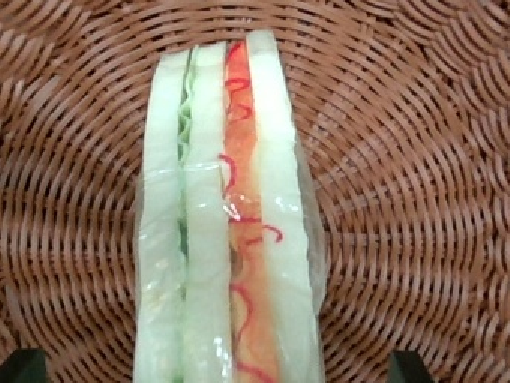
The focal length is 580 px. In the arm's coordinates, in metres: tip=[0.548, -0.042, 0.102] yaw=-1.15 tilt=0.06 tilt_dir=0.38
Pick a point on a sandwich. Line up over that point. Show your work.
Sandwich: pixel (228, 284)
Spot straight below the gripper: (221, 361)
Gap right in the image ≈ 0.002 m
Gap up in the image ≈ 0.024 m
Image right, in the arm's axes = (cos(yaw), sin(yaw)) = (cos(-1.15), sin(-1.15)) = (0.408, -0.913)
Image up, in the arm's axes = (-sin(yaw), cos(yaw)) = (0.913, 0.408)
Move = gap right × image right + gap up × image up = 0.002 × (0.408, -0.913) + 0.024 × (0.913, 0.408) = (0.023, 0.008) m
New position = tip + move = (0.548, -0.042) + (0.023, 0.008) = (0.571, -0.034) m
Distance to move = √(0.023² + 0.008²) = 0.024 m
Lined up already (within 0.02 m)? 0.024 ≥ 0.02, so no
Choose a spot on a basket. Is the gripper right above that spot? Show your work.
Basket: pixel (486, 122)
Spot straight below the gripper: (221, 361)
Gap right in the image ≈ 0.104 m
Gap up in the image ≈ 0.065 m
Image right, in the arm's axes = (cos(yaw), sin(yaw)) = (cos(-1.15), sin(-1.15)) = (0.408, -0.913)
Image up, in the arm's axes = (-sin(yaw), cos(yaw)) = (0.913, 0.408)
Move = gap right × image right + gap up × image up = 0.104 × (0.408, -0.913) + 0.065 × (0.913, 0.408) = (0.102, -0.068) m
New position = tip + move = (0.548, -0.042) + (0.102, -0.068) = (0.650, -0.110) m
Distance to move = √(0.102² + (-0.068)²) = 0.123 m
Lined up (within 0.02 m)? 0.123 ≥ 0.02, so no
